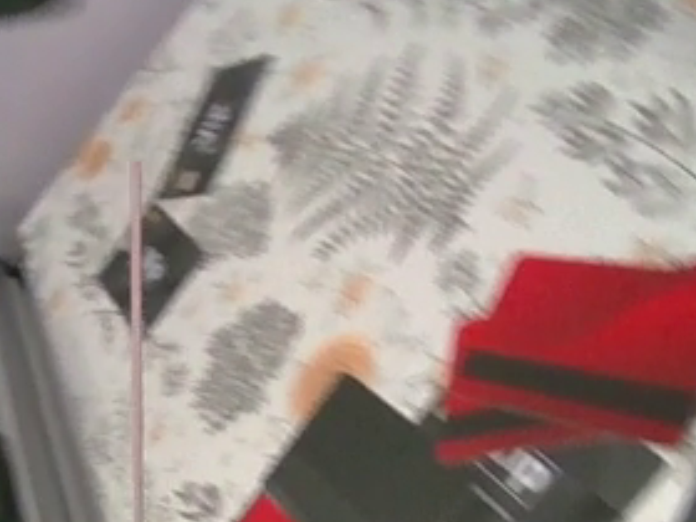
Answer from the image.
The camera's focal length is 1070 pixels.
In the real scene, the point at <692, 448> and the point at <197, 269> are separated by 273 millimetres, point to point.
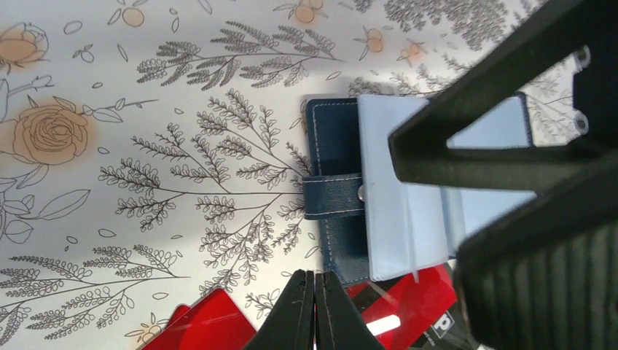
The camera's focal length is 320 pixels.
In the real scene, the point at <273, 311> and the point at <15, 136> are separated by 139 millimetres, point to point.
